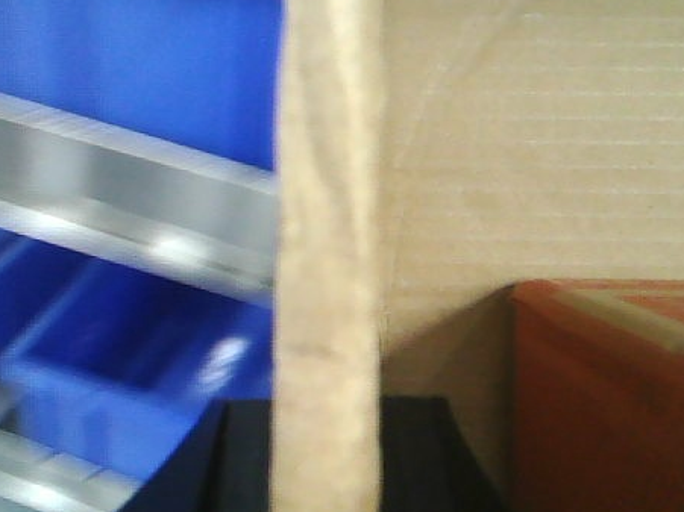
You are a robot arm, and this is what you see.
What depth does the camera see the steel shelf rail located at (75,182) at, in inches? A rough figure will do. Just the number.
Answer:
22
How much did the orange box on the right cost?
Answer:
The photo can't tell.
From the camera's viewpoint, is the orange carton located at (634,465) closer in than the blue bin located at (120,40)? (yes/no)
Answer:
Yes.
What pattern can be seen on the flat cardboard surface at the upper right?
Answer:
It has faint, pale horizontal lines running across it.
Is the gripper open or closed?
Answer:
Can't tell; the gap between its fingers is hidden.
